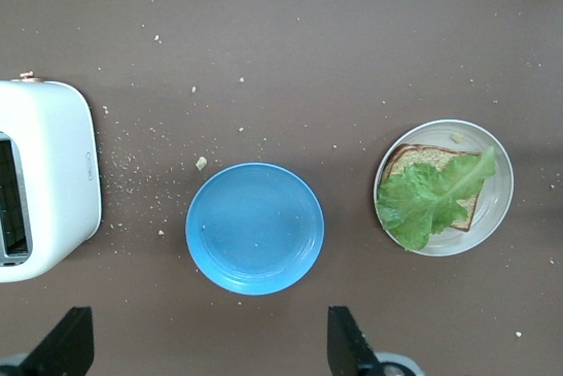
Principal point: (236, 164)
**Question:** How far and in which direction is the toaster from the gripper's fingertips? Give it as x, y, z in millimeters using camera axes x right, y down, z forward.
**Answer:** -208, -98, 246

